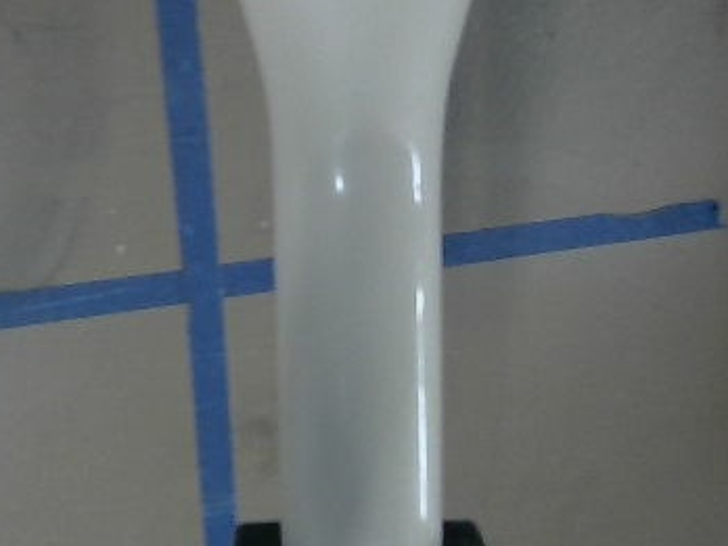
Which of pixel (241,80) and pixel (375,519) is the camera farther from?
pixel (241,80)
Estimate the real-world distance between pixel (394,505) and pixel (469,325). (in inches) Round it.
about 6 in
What's the camera depth reading for pixel (469,325) in inches? Round it.
about 11 in
What depth would a depth sensor at the camera report for pixel (302,34) in inches? Round it.
about 5 in
Pixel (626,300) is how far from the camera in inches? Round it.
about 12 in
